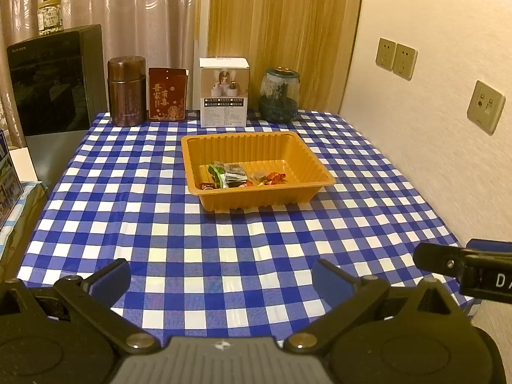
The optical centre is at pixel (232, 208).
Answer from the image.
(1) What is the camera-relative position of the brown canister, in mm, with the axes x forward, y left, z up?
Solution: [679, 259, 333]
